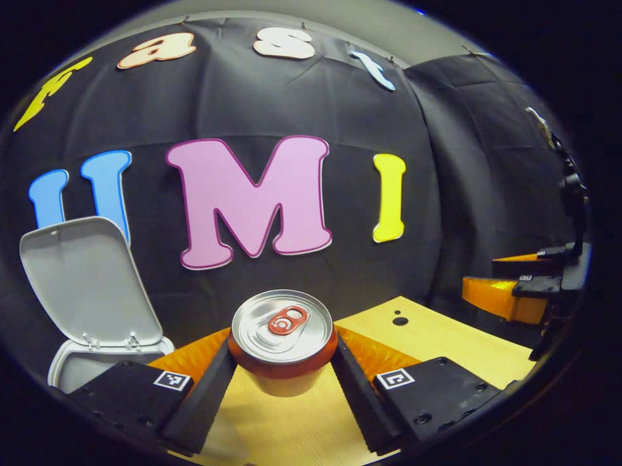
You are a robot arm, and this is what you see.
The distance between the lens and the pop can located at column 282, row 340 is 9.6 centimetres.
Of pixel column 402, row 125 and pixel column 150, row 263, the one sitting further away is pixel column 402, row 125.
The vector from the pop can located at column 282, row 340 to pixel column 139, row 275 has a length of 44.1 centimetres.
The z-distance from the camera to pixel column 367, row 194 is 54.2 centimetres.
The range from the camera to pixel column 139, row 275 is 33.8 centimetres.
